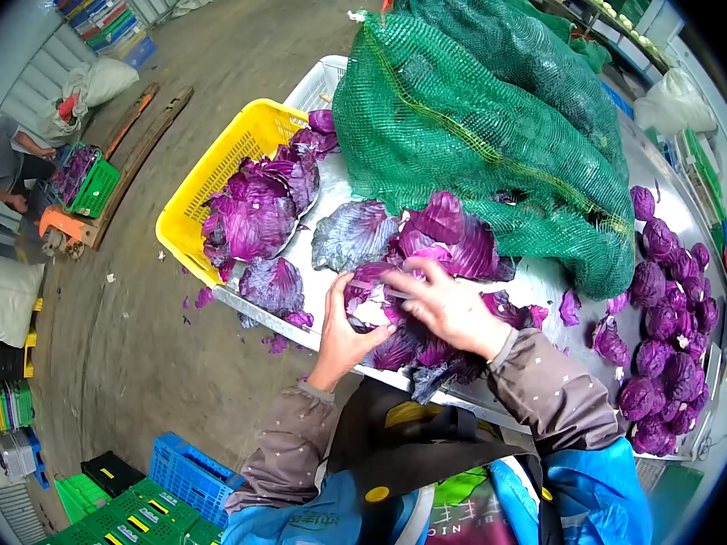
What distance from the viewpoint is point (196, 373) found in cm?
117.8

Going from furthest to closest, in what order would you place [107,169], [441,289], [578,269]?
[107,169]
[578,269]
[441,289]

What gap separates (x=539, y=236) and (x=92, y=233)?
7.216 feet

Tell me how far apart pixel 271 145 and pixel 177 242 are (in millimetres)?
521

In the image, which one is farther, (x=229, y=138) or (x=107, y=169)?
(x=107, y=169)

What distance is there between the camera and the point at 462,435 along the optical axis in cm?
33.0

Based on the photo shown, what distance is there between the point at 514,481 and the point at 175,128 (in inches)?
84.75

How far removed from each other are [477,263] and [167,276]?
148.4cm

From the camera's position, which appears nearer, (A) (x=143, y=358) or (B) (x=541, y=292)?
(B) (x=541, y=292)

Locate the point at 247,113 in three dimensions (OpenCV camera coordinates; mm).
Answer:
(-369, -528, 751)

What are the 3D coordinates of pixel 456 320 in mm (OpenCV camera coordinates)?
(103, 52, 293)

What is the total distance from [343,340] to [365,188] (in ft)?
0.889

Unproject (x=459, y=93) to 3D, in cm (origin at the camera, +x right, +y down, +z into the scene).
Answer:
(13.3, -23.9, 30.2)

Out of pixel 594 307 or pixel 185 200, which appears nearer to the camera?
pixel 594 307

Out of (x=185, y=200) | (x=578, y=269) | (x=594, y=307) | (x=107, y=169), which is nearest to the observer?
(x=578, y=269)

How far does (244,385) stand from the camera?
1.193 metres

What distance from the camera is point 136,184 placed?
50.35 inches

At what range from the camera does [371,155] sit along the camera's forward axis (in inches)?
15.81

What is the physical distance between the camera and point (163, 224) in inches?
28.05

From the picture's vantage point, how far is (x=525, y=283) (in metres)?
0.462

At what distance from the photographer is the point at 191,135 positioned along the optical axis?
1367mm

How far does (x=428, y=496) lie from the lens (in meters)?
0.175

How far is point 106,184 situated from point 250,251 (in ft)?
5.249
